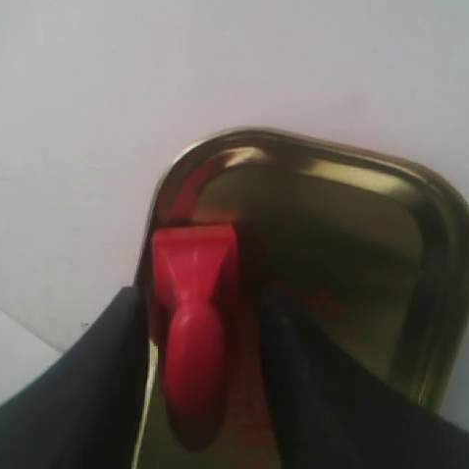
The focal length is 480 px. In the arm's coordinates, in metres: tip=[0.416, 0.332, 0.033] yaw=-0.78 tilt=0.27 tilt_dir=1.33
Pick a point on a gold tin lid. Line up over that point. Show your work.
Gold tin lid: pixel (355, 223)
Going straight down, the gripper lands at: (203, 346)
Error right in the picture ≈ 0.038 m
Error up in the picture ≈ 0.030 m
Picture right, in the arm's axes = (cos(yaw), sin(yaw)) = (cos(-0.78), sin(-0.78)) = (0.711, -0.703)
Picture up, in the arm's axes = (-sin(yaw), cos(yaw)) = (0.703, 0.711)
Move = error right × picture right + error up × picture up = 0.038 × (0.711, -0.703) + 0.030 × (0.703, 0.711) = (0.048, -0.005) m
Goal = tip + move = (0.416, 0.332) + (0.048, -0.005) = (0.464, 0.327) m
Distance to move = √(0.048² + (-0.005)²) = 0.048 m
Lined up to begin with (within 0.02 m)? 0.048 ≥ 0.02, so no
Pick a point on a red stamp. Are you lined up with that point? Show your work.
Red stamp: pixel (193, 291)
Going straight down, the gripper lands at: (203, 346)
Error right in the picture ≈ -0.001 m
Error up in the picture ≈ 0.019 m
Picture right, in the arm's axes = (cos(yaw), sin(yaw)) = (cos(-0.78), sin(-0.78)) = (0.711, -0.703)
Picture up, in the arm's axes = (-sin(yaw), cos(yaw)) = (0.703, 0.711)
Move = error right × picture right + error up × picture up = -0.001 × (0.711, -0.703) + 0.019 × (0.703, 0.711) = (0.013, 0.014) m
Goal = tip + move = (0.416, 0.332) + (0.013, 0.014) = (0.429, 0.346) m
Distance to move = √(0.013² + 0.014²) = 0.019 m
Lined up (within 0.02 m)? 0.019 < 0.02, so yes
